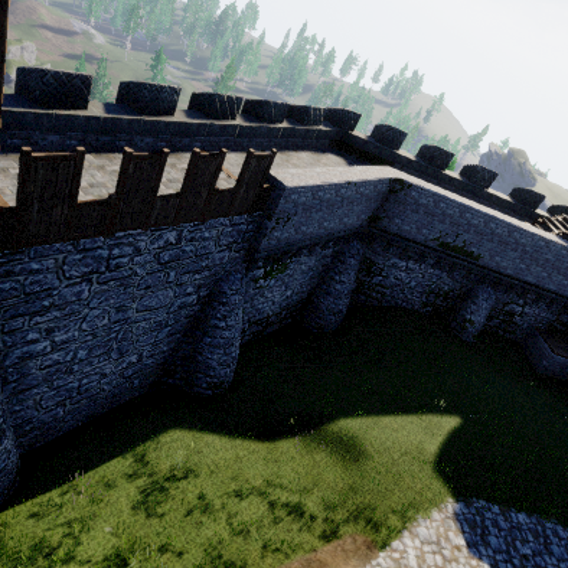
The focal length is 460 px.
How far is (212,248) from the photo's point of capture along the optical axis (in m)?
14.7

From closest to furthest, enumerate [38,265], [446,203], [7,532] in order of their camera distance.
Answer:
1. [38,265]
2. [7,532]
3. [446,203]

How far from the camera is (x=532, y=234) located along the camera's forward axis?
22.8 meters

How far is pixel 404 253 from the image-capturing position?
23552mm

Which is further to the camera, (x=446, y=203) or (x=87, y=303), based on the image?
(x=446, y=203)

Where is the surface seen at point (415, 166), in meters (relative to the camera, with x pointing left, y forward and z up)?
(-7.08, 24.67, 6.31)

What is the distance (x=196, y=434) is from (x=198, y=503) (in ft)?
9.60

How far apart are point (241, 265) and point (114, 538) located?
30.0 ft

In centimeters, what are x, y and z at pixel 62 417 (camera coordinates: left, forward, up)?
(699, 1468, -421)

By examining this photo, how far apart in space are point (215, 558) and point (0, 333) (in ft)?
26.3

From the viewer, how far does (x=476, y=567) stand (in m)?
14.1

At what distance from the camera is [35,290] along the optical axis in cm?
1058

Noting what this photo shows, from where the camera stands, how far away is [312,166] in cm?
2026

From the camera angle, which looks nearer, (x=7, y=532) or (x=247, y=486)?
(x=7, y=532)

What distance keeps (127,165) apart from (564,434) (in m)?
22.8

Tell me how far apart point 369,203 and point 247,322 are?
24.6 ft

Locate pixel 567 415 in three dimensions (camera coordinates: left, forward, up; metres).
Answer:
(-14.66, 23.44, -6.81)

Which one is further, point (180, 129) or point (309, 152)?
point (309, 152)

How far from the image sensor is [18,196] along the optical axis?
8771 mm

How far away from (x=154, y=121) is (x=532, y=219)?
22588 millimetres

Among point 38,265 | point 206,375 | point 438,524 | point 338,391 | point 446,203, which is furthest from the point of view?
point 446,203

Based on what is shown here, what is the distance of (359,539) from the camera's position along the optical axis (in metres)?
14.0

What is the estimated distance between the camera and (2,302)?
10126 millimetres
